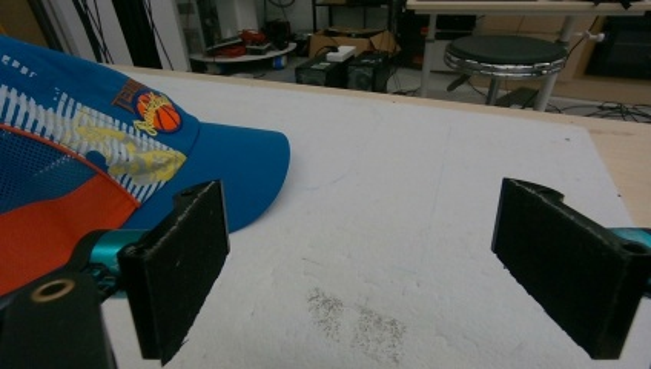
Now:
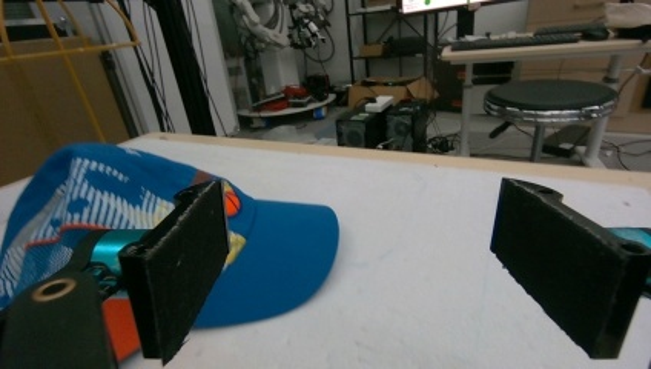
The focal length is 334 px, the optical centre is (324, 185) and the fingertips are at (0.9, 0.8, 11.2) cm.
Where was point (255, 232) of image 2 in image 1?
[197, 151]
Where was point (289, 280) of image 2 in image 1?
[234, 200]
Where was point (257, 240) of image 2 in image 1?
[199, 158]
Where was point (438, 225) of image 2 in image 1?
[392, 154]
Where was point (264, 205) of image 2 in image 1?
[210, 127]
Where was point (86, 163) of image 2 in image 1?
out of view
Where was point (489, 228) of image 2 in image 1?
[441, 158]
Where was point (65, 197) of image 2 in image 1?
out of view
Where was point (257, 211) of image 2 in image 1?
[200, 130]
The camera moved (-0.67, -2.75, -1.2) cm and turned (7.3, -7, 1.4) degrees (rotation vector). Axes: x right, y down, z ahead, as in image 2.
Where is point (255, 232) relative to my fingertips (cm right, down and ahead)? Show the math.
In image 1: (197, 151)
Lens distortion: small
Corrected for the turn = (197, 151) rotated by (-7.3, 7, -1.4) degrees = (242, 197)
Disparity in y = 197 - 232 = -35 px
Pixels from centre = 197 - 185 = 12 px
Depth = (focal length * move down - pixels from centre * move ahead) / disparity = (334 * (-2.75) - 12 * (-1.2)) / (-35) = (-918.5 - (-14.4)) / (-35) = -904.1 / (-35) = 25.8 cm
Right of the camera = (x - centre x) * depth / focal length = (255 - 324) * 25.8 / 334 = -5.3 cm
Down from the camera = (y - centre y) * depth / focal length = (232 - 185) * 25.8 / 334 = 3.6 cm
Offset = (right, down, depth) - fingertips = (-5.3, 3.6, 25.8) - (0.9, 0.8, 11.2) = (-6.2, 2.8, 14.6) cm
If I closed now, would that point be between the fingertips? no
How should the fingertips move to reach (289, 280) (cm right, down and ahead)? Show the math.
In image 1: (234, 200)
Lens distortion: small
Corrected for the turn = (234, 200) rotated by (-7.3, 7, -1.4) degrees = (277, 244)
Disparity in y = 244 - 280 = -36 px
Pixels from centre = 244 - 185 = 59 px
Depth = (focal length * move down - pixels from centre * move ahead) / disparity = (334 * (-2.75) - 59 * (-1.2)) / (-36) = (-918.5 - (-70.8)) / (-36) = -847.7 / (-36) = 23.5 cm
Right of the camera = (x - centre x) * depth / focal length = (289 - 324) * 23.5 / 334 = -2.5 cm
Down from the camera = (y - centre y) * depth / focal length = (280 - 185) * 23.5 / 334 = 6.7 cm
Offset = (right, down, depth) - fingertips = (-2.5, 6.7, 23.5) - (0.9, 0.8, 11.2) = (-3.4, 5.9, 12.3) cm
If I closed now, would that point be between the fingertips? no
